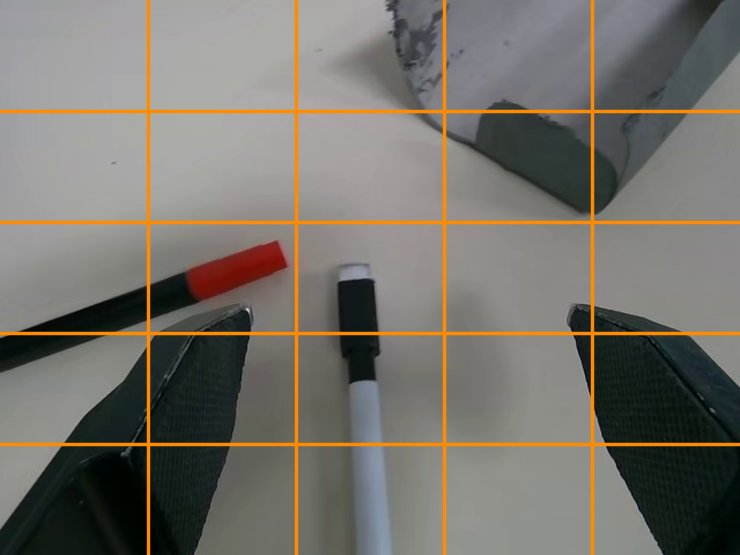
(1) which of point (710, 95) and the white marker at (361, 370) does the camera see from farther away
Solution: Point (710, 95) is farther.
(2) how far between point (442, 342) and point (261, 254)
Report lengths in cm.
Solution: Just about 6.7 cm.
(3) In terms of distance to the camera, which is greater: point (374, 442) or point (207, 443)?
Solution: I think point (374, 442).
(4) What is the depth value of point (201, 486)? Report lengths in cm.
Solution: Roughly 7.3 cm from the viewpoint.
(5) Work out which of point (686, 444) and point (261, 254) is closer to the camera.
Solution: That would be point (686, 444).
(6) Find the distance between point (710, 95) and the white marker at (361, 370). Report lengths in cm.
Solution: The distance is about 19.3 cm.
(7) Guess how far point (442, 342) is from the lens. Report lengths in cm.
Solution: Its depth is about 14.5 cm.
